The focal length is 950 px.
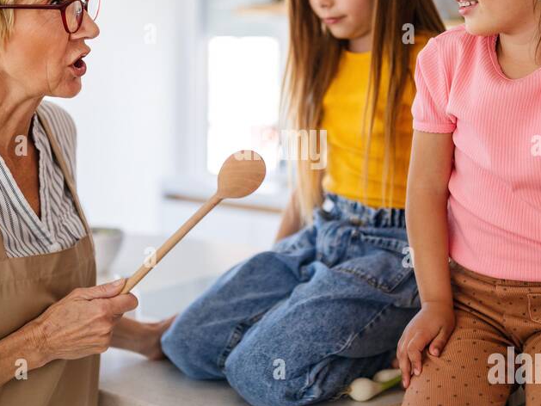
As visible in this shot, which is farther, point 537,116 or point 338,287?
point 338,287

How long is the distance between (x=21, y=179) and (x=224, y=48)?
3.42m

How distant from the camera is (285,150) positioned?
1.63 m

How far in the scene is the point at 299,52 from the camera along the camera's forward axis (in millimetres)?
1603

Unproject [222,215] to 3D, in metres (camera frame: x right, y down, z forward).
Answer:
(-0.21, 0.05, 4.13)

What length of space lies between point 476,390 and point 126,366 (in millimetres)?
614

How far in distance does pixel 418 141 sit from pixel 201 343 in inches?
17.4

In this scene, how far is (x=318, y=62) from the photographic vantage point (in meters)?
1.60

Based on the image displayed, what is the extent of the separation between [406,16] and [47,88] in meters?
0.61

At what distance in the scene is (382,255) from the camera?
1.39 m

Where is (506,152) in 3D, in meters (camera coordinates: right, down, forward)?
(0.28, -0.06, 1.12)

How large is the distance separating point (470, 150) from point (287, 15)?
56cm

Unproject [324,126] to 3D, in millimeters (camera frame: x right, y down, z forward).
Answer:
(91, -128, 1594)

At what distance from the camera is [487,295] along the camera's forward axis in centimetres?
117

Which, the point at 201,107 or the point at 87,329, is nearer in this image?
the point at 87,329

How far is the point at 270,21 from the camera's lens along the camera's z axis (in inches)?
172

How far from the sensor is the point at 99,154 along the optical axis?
437 centimetres

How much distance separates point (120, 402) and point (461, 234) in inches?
21.2

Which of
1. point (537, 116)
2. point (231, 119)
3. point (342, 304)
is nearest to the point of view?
point (537, 116)

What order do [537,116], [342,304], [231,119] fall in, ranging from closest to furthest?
[537,116] < [342,304] < [231,119]

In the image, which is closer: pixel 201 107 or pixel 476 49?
pixel 476 49

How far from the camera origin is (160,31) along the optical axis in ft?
15.2

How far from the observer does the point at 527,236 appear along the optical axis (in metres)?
1.14
